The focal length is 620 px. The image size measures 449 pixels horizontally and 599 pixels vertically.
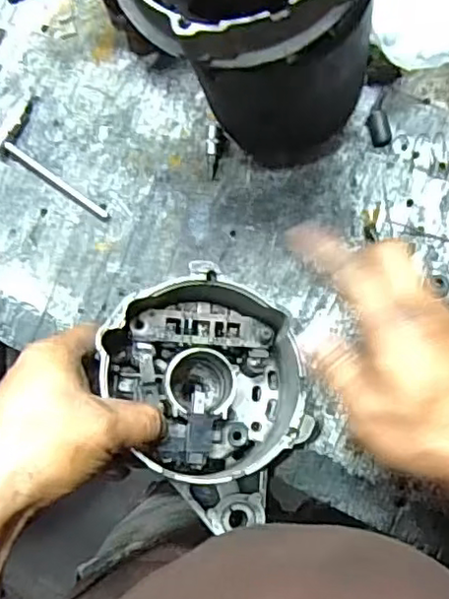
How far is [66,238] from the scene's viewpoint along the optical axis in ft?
1.552

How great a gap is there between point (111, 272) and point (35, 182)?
0.291ft

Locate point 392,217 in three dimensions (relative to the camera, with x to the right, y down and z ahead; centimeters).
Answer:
(11.7, -5.5, 43.5)

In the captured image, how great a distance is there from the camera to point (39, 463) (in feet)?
0.983

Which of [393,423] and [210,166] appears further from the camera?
[210,166]

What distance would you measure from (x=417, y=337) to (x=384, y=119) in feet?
0.668

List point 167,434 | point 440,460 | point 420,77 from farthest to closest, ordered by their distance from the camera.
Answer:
1. point 420,77
2. point 167,434
3. point 440,460

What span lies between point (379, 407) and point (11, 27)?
403 millimetres

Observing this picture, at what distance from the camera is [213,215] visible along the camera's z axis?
0.457 meters

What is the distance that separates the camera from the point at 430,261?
0.429 meters

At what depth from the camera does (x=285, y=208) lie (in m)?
0.449

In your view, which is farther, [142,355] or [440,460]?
[142,355]

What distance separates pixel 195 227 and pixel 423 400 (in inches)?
9.09

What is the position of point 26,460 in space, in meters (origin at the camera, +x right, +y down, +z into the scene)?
(-0.095, 0.079, 0.299)

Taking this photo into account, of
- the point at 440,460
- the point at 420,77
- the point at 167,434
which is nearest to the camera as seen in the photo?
the point at 440,460

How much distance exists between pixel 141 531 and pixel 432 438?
1.123 ft

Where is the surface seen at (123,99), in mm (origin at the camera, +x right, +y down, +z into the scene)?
(-72, -143, 478)

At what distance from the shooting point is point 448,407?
0.277 metres

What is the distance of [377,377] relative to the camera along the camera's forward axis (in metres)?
0.297

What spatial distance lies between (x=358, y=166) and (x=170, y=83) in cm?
14.9

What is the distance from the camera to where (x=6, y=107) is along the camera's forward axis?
0.490m

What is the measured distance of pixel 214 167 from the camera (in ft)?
1.504
